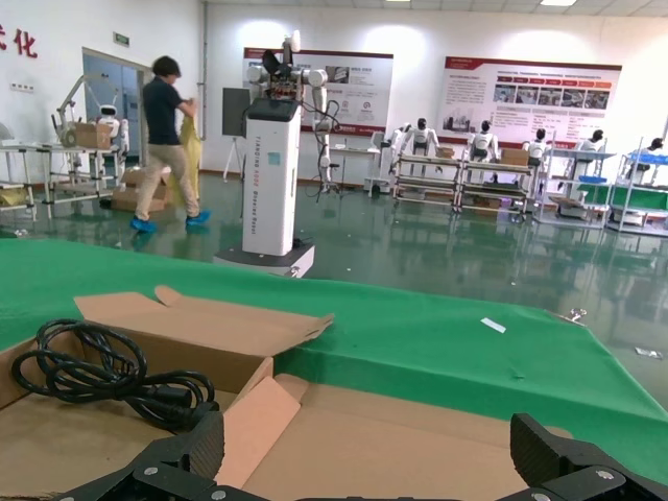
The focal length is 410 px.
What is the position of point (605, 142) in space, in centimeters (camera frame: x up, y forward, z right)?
(153.6, 562.0, 374.6)

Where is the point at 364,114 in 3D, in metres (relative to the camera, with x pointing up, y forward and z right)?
(2.153, 6.342, 0.443)

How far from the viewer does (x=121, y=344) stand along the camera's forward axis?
0.469m

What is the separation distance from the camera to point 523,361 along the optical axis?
553mm

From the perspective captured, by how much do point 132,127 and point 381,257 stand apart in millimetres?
4605

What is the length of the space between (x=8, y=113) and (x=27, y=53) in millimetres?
720

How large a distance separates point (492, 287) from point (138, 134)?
5.533 metres

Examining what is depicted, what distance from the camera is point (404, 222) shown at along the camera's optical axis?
496.0 centimetres

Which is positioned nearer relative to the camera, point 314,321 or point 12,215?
point 314,321

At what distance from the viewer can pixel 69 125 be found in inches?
181.36

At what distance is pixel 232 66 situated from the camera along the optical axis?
259.47 inches

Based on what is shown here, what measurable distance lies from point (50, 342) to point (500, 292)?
3.058 metres

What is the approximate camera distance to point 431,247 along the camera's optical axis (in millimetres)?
4093

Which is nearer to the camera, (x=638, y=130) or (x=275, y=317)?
(x=275, y=317)

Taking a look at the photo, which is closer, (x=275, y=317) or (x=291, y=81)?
(x=275, y=317)

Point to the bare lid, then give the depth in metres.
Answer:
(418, 439), 0.397 metres

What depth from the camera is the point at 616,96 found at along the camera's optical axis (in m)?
5.649

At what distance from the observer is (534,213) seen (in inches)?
223.45
